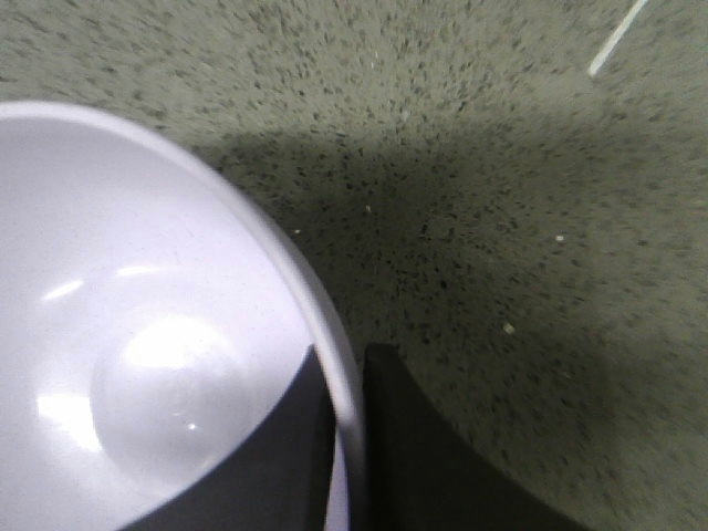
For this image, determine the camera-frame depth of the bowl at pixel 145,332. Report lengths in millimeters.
Around 151 millimeters
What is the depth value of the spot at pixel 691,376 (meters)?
Around 0.192 meters
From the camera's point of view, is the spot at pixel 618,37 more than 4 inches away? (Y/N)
Y
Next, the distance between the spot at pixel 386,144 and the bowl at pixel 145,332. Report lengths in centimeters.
Around 10.7 centimeters
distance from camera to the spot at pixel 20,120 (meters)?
Around 0.111 meters
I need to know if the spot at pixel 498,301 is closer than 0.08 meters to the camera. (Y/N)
N
